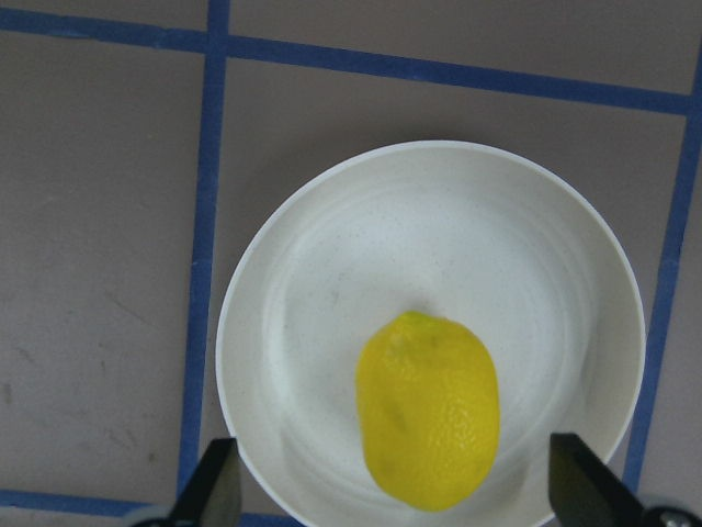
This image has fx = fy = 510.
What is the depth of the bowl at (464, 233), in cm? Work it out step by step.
True size ≈ 19.5 cm
Edges: (217, 333), (644, 333)
Size in pixels = 644 − 217 = 427 px
Distance from the camera = focal length × true size ÷ size in pixels = 510 × 19.5 ÷ 427 = 23.3 cm
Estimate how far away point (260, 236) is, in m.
0.220
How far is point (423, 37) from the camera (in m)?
0.237
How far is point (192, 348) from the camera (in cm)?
25.6
